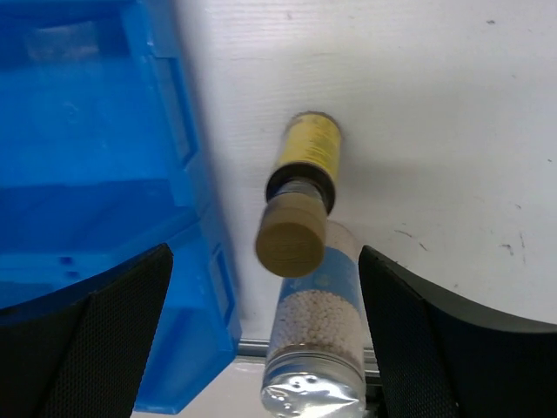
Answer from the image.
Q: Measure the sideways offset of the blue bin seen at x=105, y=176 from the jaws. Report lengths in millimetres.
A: Left 150 millimetres.
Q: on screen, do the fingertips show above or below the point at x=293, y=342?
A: Above.
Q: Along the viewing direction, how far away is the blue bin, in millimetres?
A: About 304 millimetres.
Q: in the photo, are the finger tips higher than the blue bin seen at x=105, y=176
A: No.
